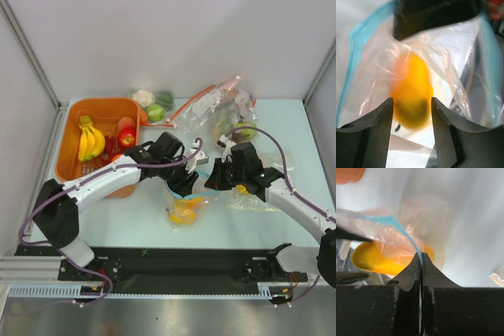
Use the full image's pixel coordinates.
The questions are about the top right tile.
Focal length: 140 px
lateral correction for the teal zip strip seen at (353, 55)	Left
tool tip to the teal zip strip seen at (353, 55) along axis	11cm
